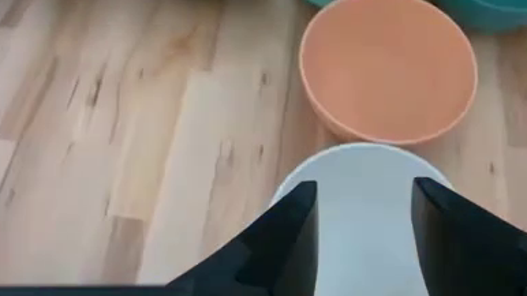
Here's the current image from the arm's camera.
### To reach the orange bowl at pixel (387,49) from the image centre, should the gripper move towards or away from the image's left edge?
Away from.

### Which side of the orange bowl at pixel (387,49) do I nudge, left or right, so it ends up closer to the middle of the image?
Right.

